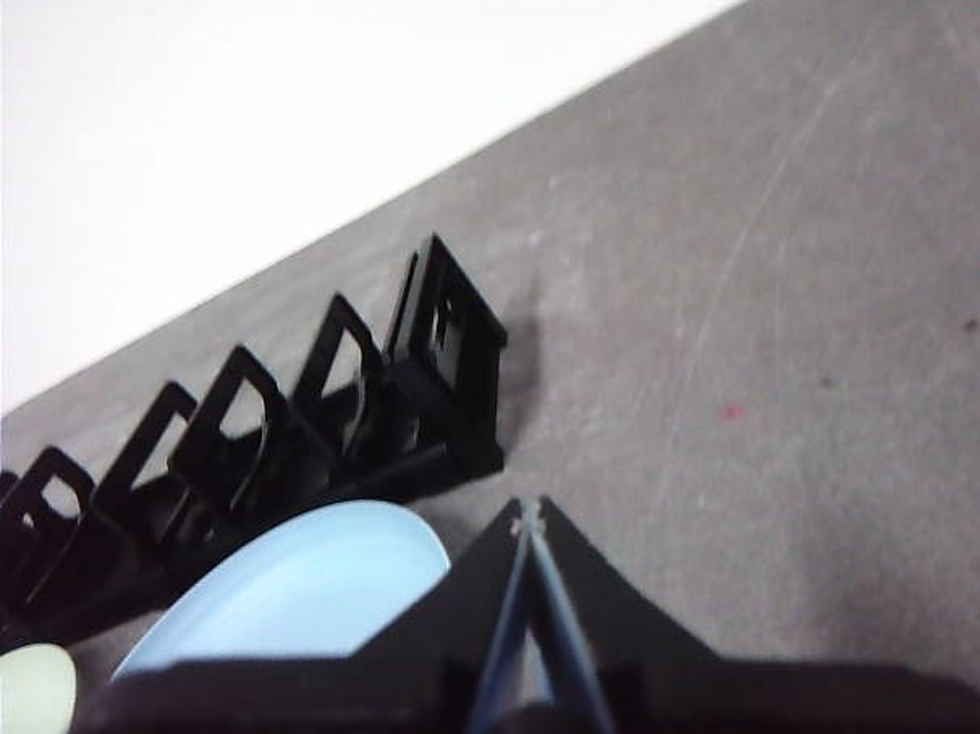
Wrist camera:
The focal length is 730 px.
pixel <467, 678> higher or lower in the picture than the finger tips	Lower
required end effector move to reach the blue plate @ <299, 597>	Left by 10.4 cm; down by 14.2 cm; forward by 15.9 cm
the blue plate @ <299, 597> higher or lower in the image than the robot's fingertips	Lower
